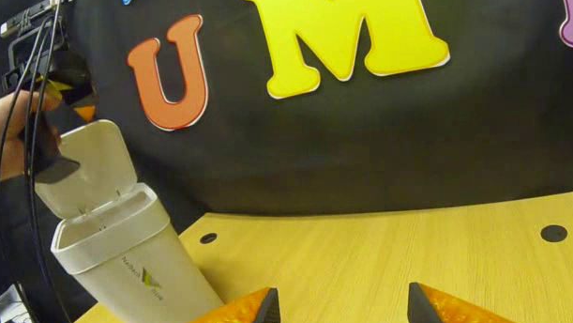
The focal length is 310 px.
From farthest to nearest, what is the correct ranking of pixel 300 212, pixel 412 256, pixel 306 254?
1. pixel 300 212
2. pixel 306 254
3. pixel 412 256

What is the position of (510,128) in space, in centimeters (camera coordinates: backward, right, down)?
(-42.8, 39.9, -6.9)

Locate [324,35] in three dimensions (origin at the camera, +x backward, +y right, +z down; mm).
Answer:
(-490, 59, -255)

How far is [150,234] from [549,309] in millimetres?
578

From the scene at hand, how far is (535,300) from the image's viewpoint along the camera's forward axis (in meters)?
0.28

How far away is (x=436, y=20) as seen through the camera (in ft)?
1.29

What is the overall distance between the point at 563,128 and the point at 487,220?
0.27 m

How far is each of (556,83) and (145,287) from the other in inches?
29.85

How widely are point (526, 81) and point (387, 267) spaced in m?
0.45

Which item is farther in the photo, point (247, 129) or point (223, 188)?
point (223, 188)

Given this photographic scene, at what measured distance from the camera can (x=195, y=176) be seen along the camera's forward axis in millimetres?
785

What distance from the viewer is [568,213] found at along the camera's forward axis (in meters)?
0.40

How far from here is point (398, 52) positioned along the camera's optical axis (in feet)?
1.47

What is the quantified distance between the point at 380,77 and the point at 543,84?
29.8cm

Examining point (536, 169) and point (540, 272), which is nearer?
point (540, 272)

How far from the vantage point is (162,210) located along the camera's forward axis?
1.334 ft

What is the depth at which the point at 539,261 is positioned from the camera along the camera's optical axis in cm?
34.3

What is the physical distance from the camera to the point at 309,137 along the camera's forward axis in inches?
23.86

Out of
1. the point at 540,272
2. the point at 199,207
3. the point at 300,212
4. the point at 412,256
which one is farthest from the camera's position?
the point at 199,207

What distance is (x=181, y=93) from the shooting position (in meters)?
0.68

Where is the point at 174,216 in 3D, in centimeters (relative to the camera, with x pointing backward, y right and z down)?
(-87.3, -35.0, 18.9)

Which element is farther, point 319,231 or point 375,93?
point 319,231

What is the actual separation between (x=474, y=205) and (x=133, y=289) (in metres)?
0.68
